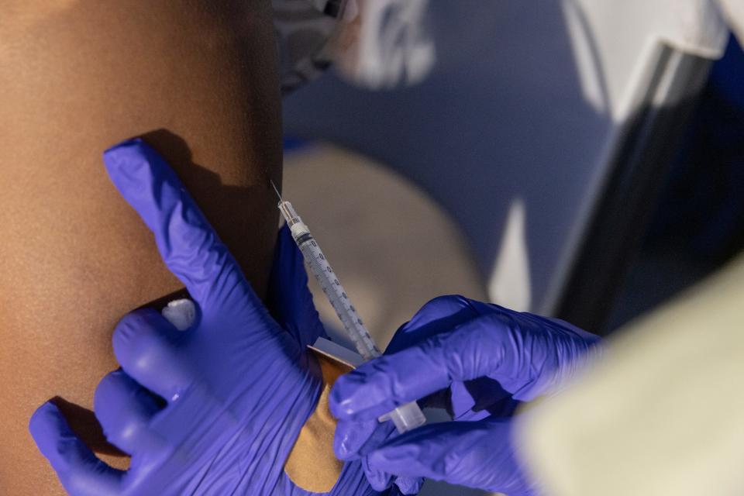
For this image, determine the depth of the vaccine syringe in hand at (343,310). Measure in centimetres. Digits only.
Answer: 41.6
